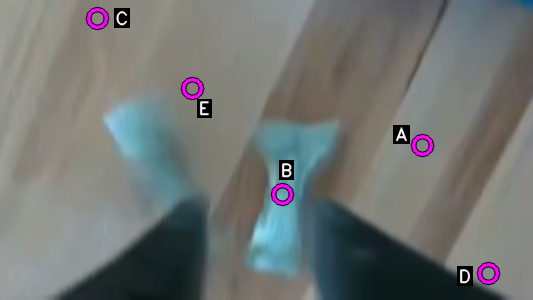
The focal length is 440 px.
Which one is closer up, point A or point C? Point C.
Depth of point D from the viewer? 175 millimeters.
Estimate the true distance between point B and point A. 54 millimeters.
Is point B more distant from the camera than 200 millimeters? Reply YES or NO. NO.
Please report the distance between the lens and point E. 150 millimeters.
